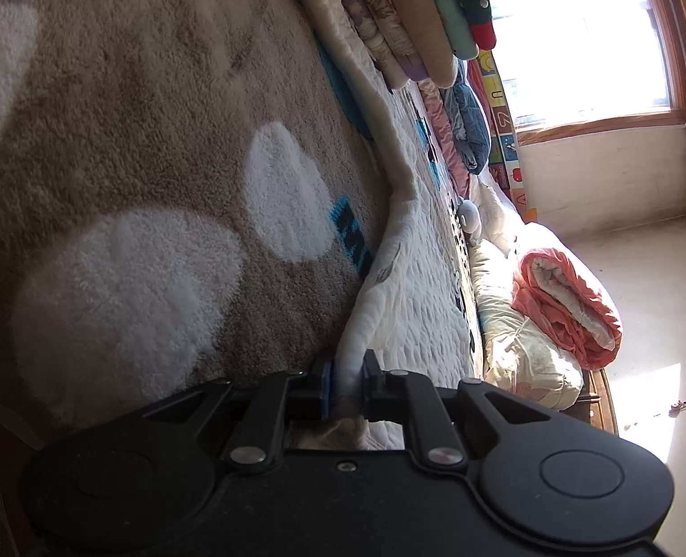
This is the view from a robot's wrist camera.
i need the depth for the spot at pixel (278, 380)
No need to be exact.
4 inches
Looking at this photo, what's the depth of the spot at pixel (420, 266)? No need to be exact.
12 inches
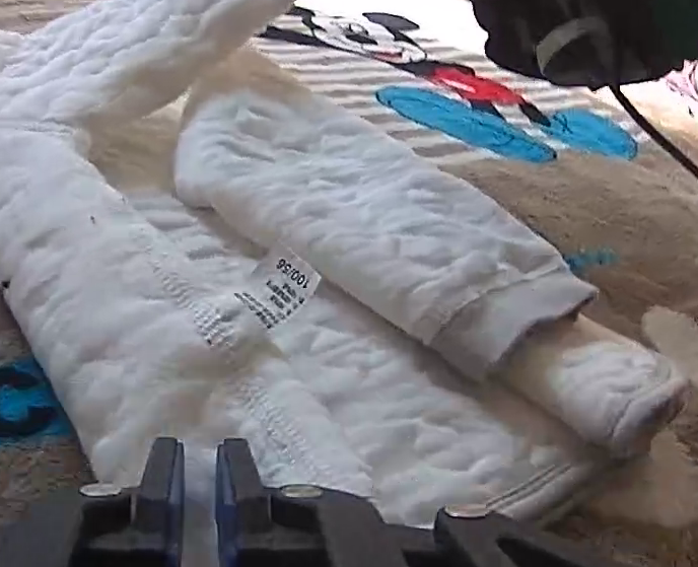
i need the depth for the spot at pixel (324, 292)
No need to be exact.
10 inches
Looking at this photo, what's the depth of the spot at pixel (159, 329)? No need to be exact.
7 inches
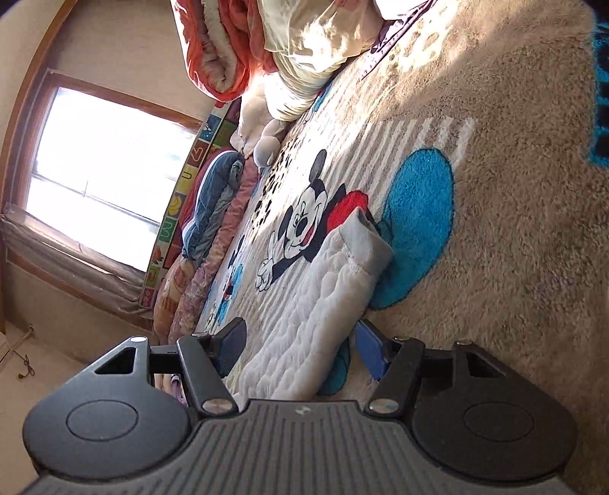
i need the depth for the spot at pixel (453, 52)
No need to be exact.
6 inches
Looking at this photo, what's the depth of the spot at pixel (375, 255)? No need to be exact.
6 inches
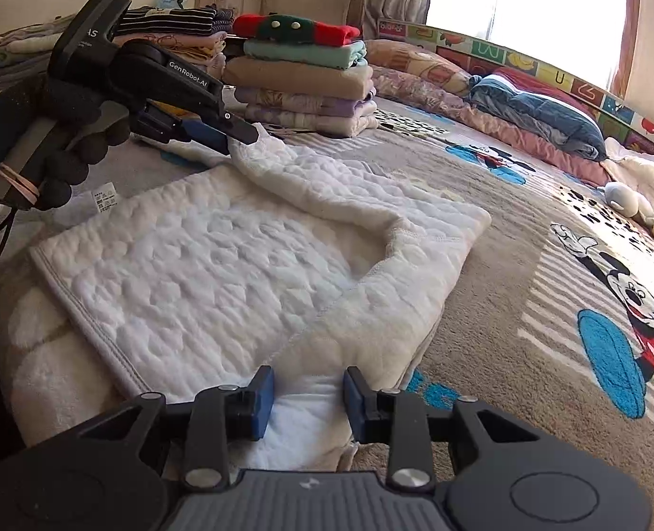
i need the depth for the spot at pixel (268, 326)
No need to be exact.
7 inches
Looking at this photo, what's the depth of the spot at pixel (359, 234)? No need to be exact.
10 inches
